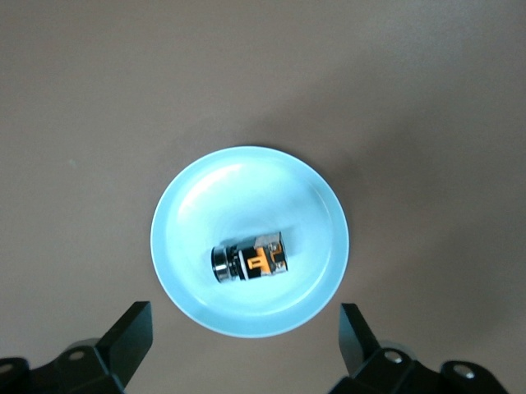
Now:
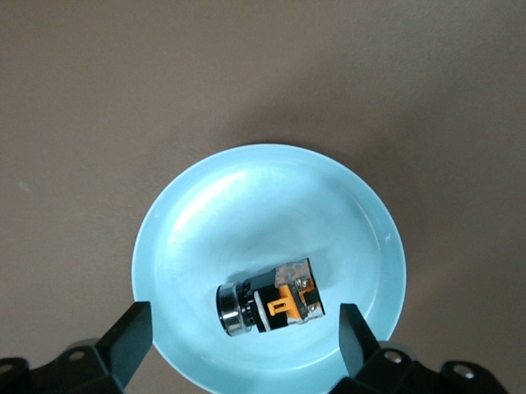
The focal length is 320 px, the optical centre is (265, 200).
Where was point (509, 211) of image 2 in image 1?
[429, 209]
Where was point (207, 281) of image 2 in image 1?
[205, 244]
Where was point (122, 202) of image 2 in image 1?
[146, 180]
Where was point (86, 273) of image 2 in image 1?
[114, 232]
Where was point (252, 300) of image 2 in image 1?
[237, 257]
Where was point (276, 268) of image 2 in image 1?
[256, 237]
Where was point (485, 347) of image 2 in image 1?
[405, 307]
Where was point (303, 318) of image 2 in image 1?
[272, 272]
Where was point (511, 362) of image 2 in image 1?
[423, 319]
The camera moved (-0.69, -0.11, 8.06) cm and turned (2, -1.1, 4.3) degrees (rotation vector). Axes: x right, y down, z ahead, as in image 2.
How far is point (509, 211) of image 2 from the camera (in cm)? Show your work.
In image 1: (429, 209)
Lens distortion: small
Without the rotation = (429, 209) rotated by (-2, 1.1, -4.3) degrees = (438, 208)
Disparity in x = 438 − 509 = -71 px
Pixels from centre = 438 − 265 = 173 px
Depth = (focal length × move right − pixels from centre × move ahead) ÷ disparity = (320 × (-0.69) − 173 × 8.06) ÷ (-71) = (-220.8 − 1394.38) ÷ (-71) = -1615.18 ÷ (-71) = 22.7 cm
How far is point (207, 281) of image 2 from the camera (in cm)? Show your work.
In image 1: (205, 244)
Lens distortion: small
Without the rotation = (205, 244) rotated by (-2, 1.1, -4.3) degrees = (215, 259)
Disparity in y = 259 − 281 = -22 px
Pixels from centre = 259 − 200 = 59 px
Depth = (focal length × move down − pixels from centre × move ahead) ÷ disparity = (320 × (-0.11) − 59 × 8.06) ÷ (-22) = (-35.2 − 475.54) ÷ (-22) = -510.74 ÷ (-22) = 23.2 cm
